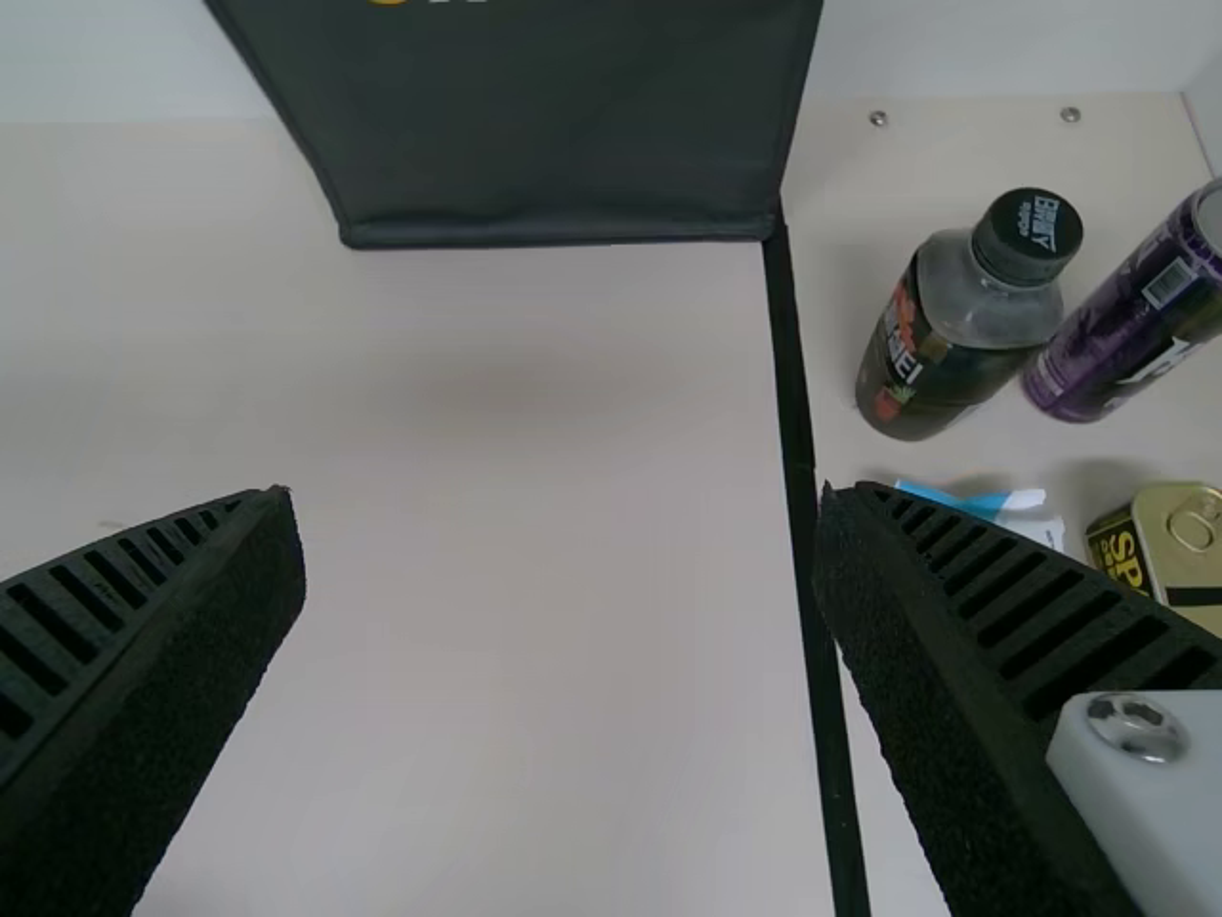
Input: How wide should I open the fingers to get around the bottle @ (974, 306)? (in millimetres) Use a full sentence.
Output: From the image, the width of the bottle @ (974, 306) is estimated at 75 millimetres.
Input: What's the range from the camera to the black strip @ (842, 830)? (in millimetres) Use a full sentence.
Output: Along the camera's viewing axis, the black strip @ (842, 830) is 382 millimetres out.
